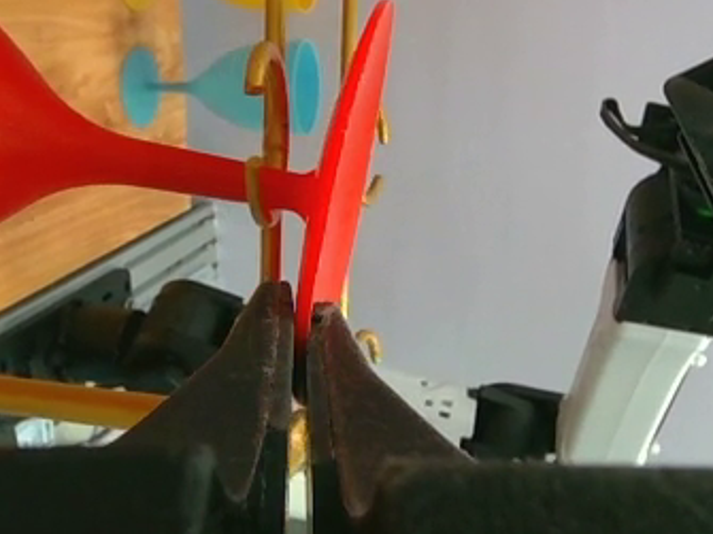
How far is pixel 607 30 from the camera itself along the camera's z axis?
792mm

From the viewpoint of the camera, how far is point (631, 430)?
0.559m

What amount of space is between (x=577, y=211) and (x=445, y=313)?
0.180 meters

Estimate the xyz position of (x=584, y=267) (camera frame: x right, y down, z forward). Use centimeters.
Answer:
(23.2, -0.1, 87.0)

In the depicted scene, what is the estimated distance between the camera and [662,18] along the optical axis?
0.777 m

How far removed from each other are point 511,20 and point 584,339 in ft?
1.109

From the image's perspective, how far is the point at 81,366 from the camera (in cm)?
65.0

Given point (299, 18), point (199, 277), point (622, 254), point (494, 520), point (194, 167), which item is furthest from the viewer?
point (199, 277)

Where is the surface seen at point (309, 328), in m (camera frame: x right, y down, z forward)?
(-0.007, 0.009, 0.121)

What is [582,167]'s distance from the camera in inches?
33.00

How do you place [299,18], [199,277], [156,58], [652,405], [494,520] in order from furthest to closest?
[199,277] > [299,18] > [156,58] > [652,405] > [494,520]

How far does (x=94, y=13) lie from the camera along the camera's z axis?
26.87 inches

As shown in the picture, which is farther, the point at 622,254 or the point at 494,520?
the point at 622,254

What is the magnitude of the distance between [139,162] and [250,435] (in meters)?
0.071

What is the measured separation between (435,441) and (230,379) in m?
0.025

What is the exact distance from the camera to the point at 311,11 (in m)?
0.853

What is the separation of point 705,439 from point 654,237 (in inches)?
20.38

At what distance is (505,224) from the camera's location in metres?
0.877

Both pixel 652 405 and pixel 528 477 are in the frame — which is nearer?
pixel 528 477

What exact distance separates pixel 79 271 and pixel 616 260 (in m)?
0.439

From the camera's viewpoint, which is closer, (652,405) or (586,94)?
(652,405)

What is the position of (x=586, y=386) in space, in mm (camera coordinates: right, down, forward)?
(148, 76, 555)

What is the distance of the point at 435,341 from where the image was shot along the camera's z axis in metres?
0.940
